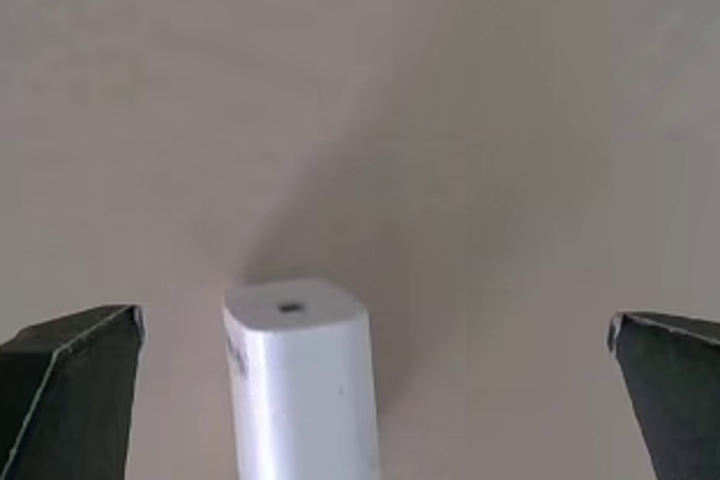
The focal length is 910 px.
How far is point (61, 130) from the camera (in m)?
0.17
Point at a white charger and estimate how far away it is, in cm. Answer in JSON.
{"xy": [296, 333], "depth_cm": 15.3}
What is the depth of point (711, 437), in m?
0.08
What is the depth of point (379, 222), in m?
0.19
